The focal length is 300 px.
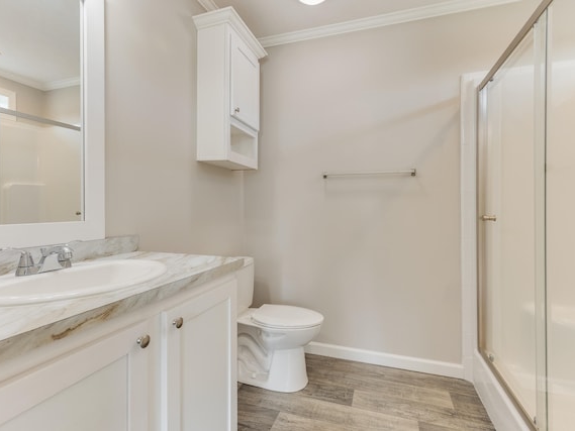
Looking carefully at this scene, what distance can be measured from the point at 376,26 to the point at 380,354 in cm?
228

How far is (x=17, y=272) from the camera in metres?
0.85

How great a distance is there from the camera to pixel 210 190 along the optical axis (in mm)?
1976

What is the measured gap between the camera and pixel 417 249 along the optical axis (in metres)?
2.04

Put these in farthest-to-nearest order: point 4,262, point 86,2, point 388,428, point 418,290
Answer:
point 418,290 > point 388,428 > point 86,2 > point 4,262

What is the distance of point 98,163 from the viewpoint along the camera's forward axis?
1189mm

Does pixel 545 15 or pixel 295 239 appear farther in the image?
pixel 295 239

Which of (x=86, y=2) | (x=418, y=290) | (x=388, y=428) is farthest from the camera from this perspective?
(x=418, y=290)

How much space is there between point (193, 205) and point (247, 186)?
68 cm

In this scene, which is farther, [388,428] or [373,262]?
[373,262]

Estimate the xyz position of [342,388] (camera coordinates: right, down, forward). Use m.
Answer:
(0.33, 1.04, 1.82)

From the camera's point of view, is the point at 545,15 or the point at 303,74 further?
the point at 303,74

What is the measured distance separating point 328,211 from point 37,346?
6.18 ft

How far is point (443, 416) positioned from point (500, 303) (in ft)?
2.28

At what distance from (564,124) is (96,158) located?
200 cm

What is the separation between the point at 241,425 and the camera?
1.49m

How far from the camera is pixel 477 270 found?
1.91 m

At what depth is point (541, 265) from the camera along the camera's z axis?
4.61 ft

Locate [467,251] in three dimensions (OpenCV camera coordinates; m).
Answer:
(1.14, 0.23, 1.94)

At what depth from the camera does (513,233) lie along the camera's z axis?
1614mm

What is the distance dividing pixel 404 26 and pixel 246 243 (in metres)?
1.92

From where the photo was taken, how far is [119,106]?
4.27 ft

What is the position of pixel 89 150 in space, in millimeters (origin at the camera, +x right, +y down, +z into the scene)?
(-776, -253, 1156)
